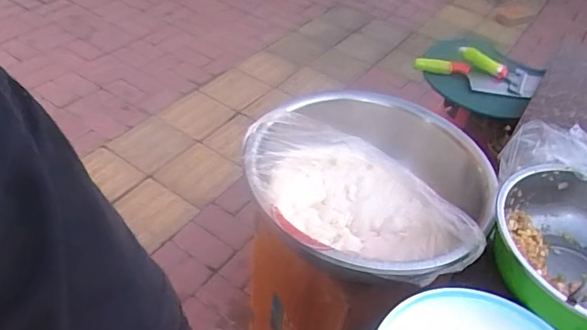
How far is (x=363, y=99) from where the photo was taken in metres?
0.868

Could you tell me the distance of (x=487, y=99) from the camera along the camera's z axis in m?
1.112

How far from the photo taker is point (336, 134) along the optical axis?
765 mm

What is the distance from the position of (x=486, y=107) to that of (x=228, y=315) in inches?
35.20

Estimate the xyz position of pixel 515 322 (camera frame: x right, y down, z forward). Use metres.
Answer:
(0.266, 0.188, 0.567)

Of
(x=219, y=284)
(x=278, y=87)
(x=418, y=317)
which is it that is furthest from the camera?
(x=278, y=87)

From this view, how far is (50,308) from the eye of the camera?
21.3 cm

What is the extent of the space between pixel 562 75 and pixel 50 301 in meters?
1.185

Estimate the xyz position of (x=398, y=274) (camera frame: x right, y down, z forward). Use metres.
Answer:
(0.134, 0.140, 0.605)

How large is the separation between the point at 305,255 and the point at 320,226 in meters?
0.057

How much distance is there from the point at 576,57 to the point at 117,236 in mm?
1236

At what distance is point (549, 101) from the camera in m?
1.022

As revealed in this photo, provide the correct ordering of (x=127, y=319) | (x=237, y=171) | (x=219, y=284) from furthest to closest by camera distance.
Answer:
(x=237, y=171) > (x=219, y=284) > (x=127, y=319)

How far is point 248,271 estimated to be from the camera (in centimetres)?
148.9

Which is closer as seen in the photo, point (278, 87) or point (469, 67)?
point (469, 67)

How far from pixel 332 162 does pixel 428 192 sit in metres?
0.183

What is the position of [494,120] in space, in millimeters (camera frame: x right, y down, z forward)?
(478, -106, 1130)

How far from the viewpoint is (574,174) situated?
26.91 inches

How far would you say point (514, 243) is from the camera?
0.623m

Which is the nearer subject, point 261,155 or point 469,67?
point 261,155

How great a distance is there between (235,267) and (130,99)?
39.45 inches

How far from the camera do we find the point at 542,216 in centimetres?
73.3

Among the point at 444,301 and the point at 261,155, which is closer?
the point at 444,301
